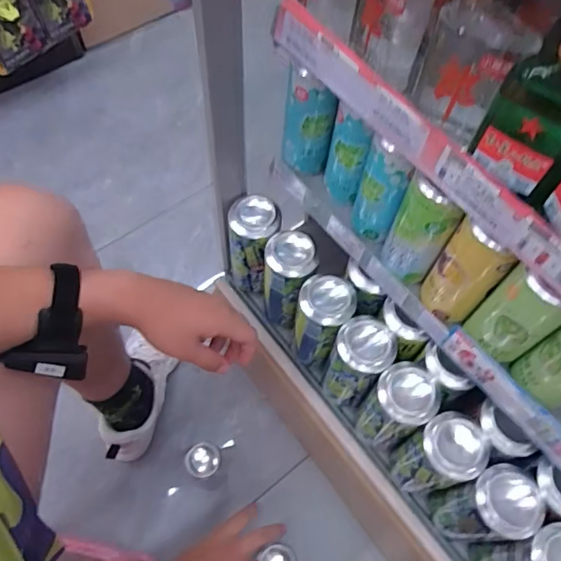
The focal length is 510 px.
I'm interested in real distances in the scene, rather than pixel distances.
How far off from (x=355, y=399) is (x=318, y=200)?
10.24 inches

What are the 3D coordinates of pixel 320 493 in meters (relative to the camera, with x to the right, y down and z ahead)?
(0.072, 0.386, 0.921)

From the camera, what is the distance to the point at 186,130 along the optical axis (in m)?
1.42

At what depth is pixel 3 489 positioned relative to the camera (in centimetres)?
48.3

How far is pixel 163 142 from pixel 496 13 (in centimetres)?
121.3

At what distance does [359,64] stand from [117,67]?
1.47 meters

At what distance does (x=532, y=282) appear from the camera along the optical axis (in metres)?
0.40

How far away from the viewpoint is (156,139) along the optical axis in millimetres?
1430

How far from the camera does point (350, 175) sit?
1.843 ft

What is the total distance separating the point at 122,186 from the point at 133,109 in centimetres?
26.4

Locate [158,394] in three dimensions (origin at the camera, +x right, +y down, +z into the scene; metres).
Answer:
(-0.217, 0.204, 0.909)

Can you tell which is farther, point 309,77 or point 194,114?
point 194,114

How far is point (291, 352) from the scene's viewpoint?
719mm

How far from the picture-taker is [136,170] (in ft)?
4.65

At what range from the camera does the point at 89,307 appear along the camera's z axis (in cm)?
46.2

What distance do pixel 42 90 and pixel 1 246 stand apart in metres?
1.34

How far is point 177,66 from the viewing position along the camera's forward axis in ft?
5.02

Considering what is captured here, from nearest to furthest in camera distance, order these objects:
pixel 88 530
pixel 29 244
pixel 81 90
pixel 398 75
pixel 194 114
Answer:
1. pixel 398 75
2. pixel 29 244
3. pixel 88 530
4. pixel 194 114
5. pixel 81 90

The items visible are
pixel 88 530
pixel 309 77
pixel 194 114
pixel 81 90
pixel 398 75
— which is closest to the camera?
pixel 398 75

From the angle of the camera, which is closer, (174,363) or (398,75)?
(398,75)

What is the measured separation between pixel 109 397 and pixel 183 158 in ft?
2.50

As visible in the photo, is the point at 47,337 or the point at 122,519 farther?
the point at 122,519

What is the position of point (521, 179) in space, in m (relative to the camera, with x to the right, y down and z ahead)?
(0.168, -0.071, 0.354)
